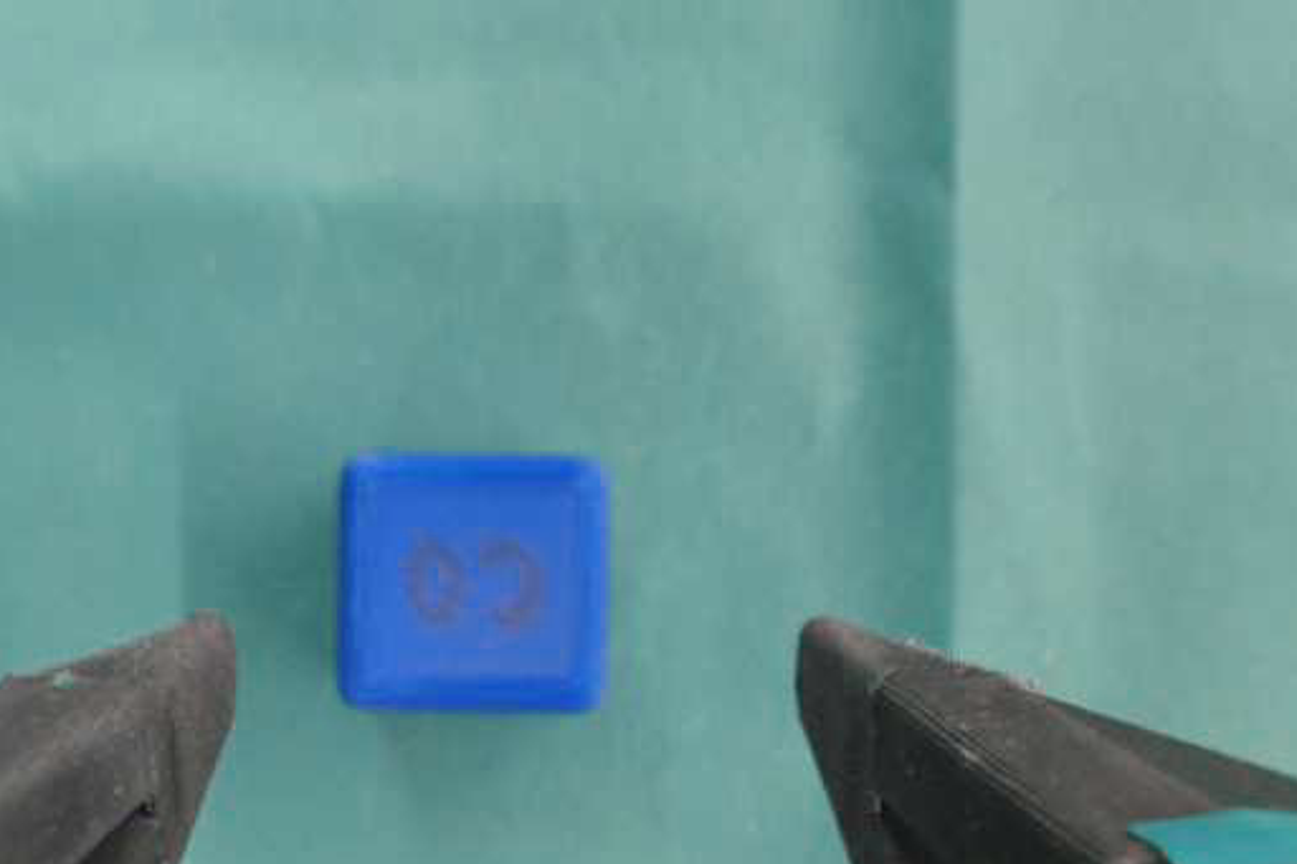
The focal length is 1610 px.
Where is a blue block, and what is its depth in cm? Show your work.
Position in the image: (472, 578)
Edges: (338, 582), (606, 582)
Apparent size = 606 - 338 = 268 px
True size ≈ 4.0 cm
Depth = focal length · true size / apparent size = 1610 · 4.0 / 268 = 24.0 cm
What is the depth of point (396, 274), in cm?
28.2
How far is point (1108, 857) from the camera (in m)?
0.10
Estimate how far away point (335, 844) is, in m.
0.28
